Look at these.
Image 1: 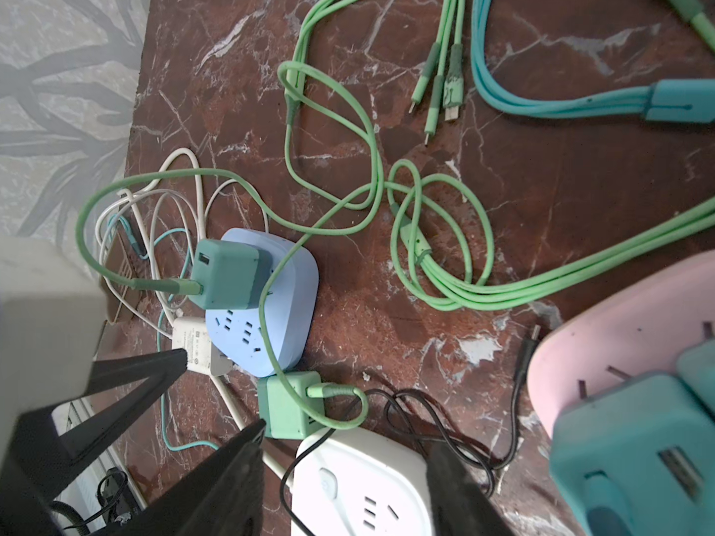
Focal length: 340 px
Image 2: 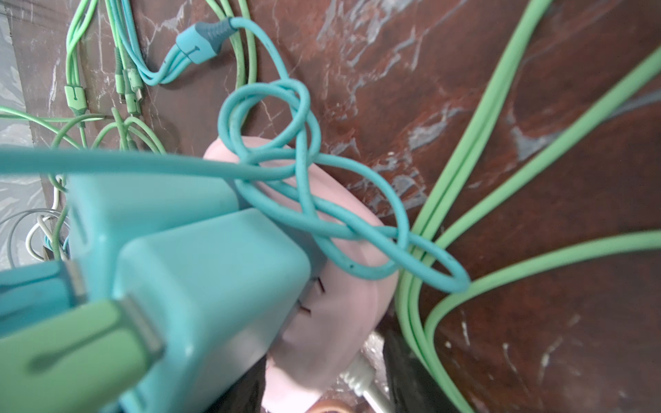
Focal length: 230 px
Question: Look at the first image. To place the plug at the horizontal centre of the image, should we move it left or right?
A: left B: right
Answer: B

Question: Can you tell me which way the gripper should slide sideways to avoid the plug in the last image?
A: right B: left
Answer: A

